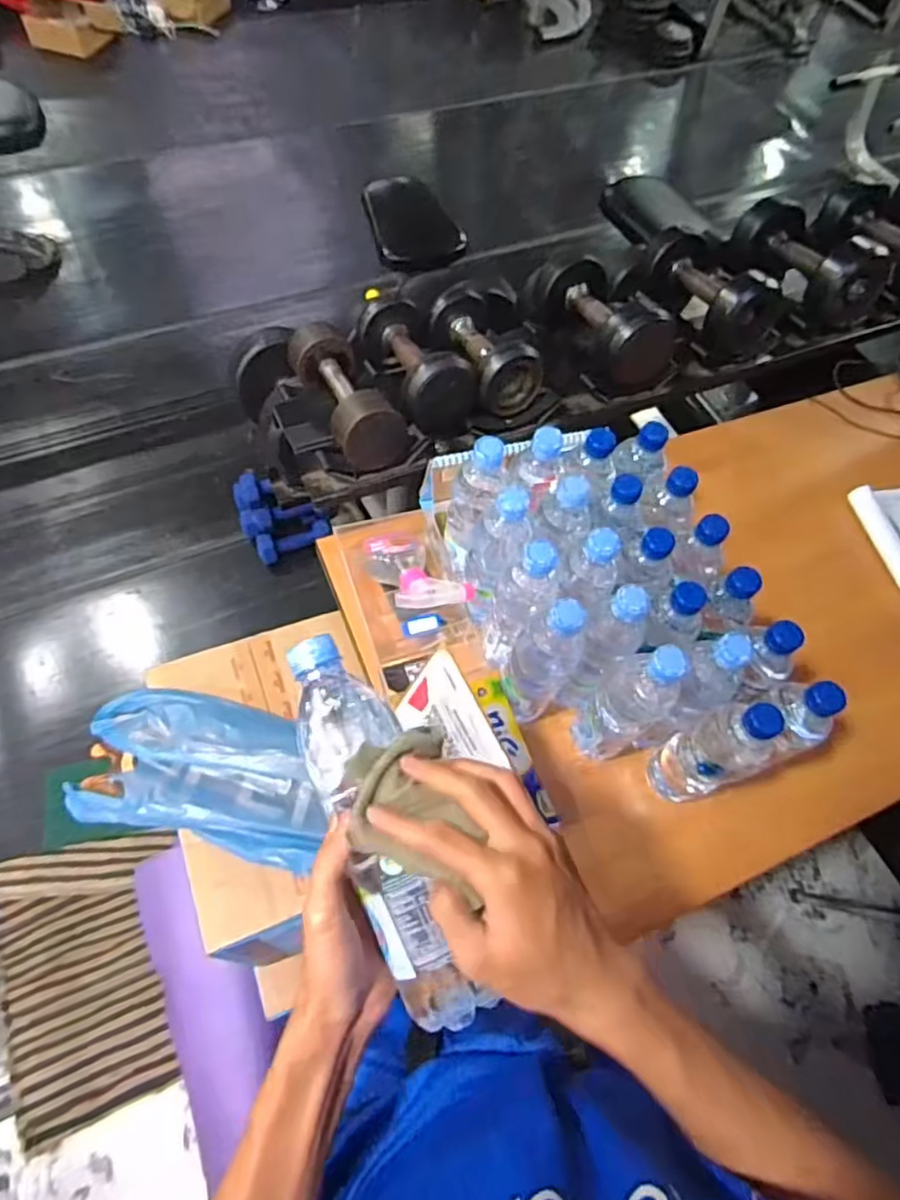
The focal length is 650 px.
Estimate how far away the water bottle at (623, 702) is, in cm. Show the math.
Opposite edges: (683, 650), (581, 754)
Physical size ~ 15.3 cm
Size in the image = sqrt((683 - 581)**2 + (754 - 650)**2) = 146 px
Distance from the camera = focal length * physical size / size in the image = 650 * 15.3 / 146 = 68.1 cm
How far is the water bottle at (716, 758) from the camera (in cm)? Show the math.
Opposite edges: (649, 780), (785, 722)
Physical size ~ 15.6 cm
Size in the image = sqrt((785 - 649)**2 + (780 - 722)**2) = 148 px
Distance from the camera = focal length * physical size / size in the image = 650 * 15.6 / 148 = 68.5 cm
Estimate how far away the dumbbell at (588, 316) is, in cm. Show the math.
Opposite edges: (533, 273), (665, 377)
Physical size ~ 27.0 cm
Size in the image = sqrt((665 - 533)**2 + (377 - 273)**2) = 168 px
Distance from the camera = focal length * physical size / size in the image = 650 * 27.0 / 168 = 104.5 cm
